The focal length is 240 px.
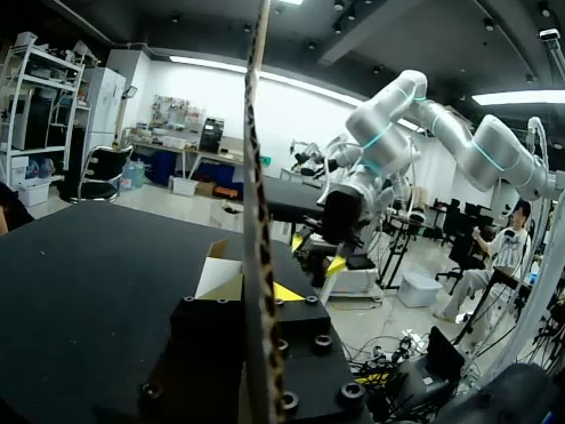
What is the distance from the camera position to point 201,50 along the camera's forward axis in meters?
3.688

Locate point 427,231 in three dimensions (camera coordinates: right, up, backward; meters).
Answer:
(3.536, -0.542, -5.100)

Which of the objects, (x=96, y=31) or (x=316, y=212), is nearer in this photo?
(x=316, y=212)

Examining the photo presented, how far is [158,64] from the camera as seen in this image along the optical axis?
3902mm

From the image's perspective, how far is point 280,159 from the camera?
15.232 ft

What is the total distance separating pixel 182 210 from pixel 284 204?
2.216 m

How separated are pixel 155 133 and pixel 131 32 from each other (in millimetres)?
2307

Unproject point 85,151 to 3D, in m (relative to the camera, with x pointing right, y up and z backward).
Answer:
(-3.118, 0.905, -2.799)

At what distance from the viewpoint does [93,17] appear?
81.21 inches

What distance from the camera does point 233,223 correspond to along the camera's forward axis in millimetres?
2263

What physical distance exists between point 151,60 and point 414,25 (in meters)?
5.061

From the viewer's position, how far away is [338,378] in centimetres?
26.1

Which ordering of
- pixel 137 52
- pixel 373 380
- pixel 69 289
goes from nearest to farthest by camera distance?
pixel 69 289 → pixel 373 380 → pixel 137 52

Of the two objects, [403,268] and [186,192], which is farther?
[186,192]

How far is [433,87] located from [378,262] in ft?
14.083

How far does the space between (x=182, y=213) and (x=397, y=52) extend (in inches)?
172.73

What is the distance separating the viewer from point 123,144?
12.275 feet

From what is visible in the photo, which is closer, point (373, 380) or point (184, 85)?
point (373, 380)

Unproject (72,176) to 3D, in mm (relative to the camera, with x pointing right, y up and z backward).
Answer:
(-3153, 462, -2598)

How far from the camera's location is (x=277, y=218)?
1352 mm

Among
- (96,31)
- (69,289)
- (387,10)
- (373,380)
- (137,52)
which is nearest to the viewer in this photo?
(69,289)

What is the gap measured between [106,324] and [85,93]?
167.94 inches

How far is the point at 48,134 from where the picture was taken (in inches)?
77.42
